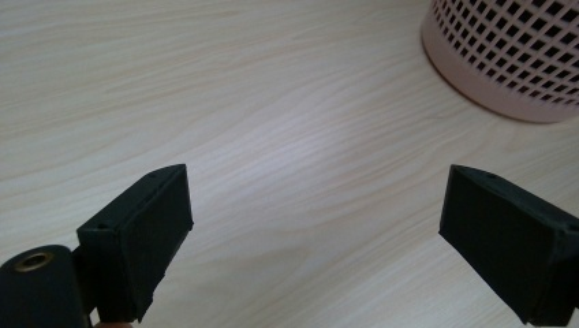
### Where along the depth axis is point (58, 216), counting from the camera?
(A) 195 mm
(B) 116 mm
(A) 195 mm

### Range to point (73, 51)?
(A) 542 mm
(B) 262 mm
(B) 262 mm

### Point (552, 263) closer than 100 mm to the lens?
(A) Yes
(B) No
(A) Yes

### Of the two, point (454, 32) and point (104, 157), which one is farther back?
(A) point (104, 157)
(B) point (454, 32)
(B) point (454, 32)

